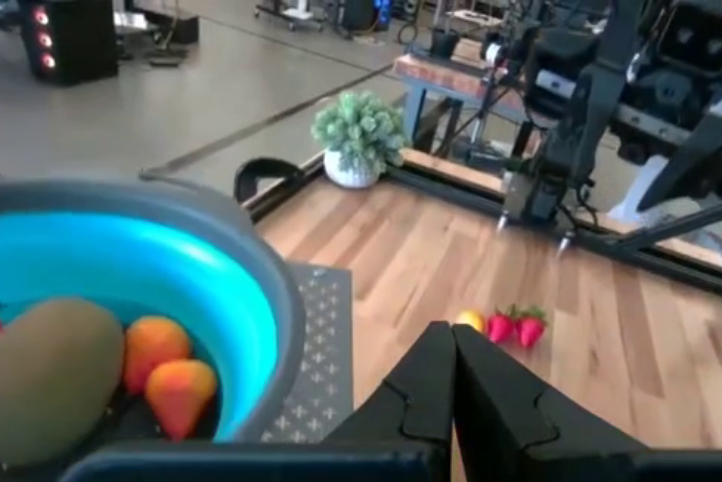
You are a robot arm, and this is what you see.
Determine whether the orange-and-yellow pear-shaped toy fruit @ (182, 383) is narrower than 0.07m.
yes
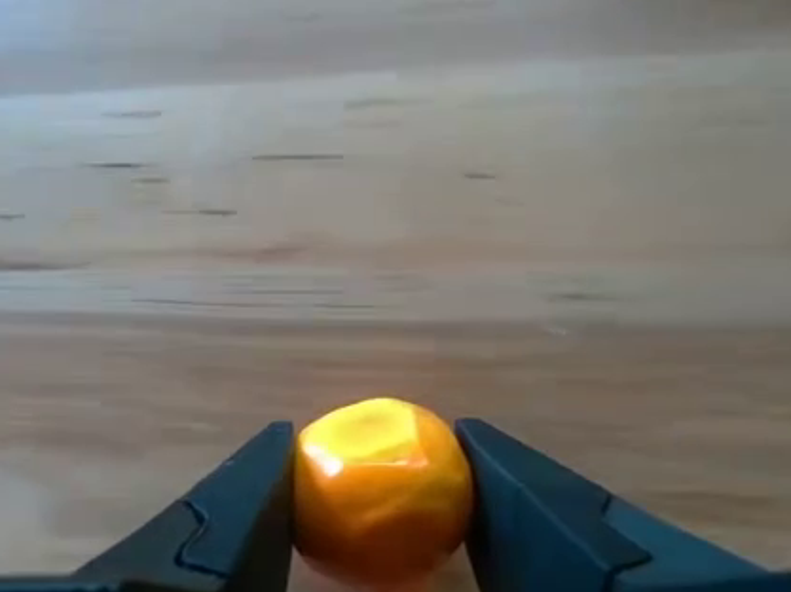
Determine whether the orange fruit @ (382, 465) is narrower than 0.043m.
yes
